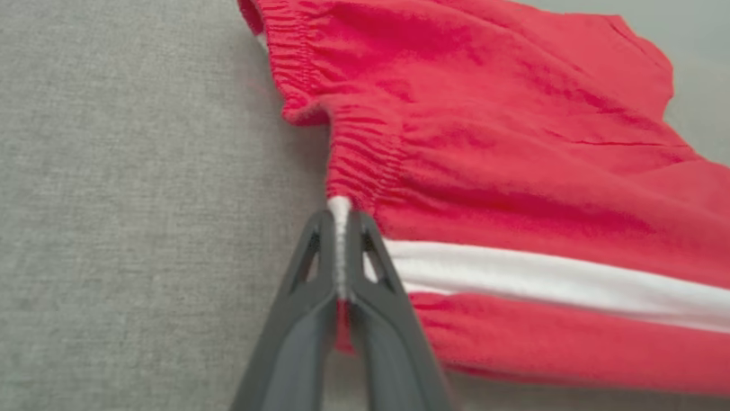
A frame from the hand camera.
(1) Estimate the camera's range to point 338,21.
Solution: 8.0 in
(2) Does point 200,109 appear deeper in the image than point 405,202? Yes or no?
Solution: Yes
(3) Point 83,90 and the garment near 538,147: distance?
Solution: 7.3 in
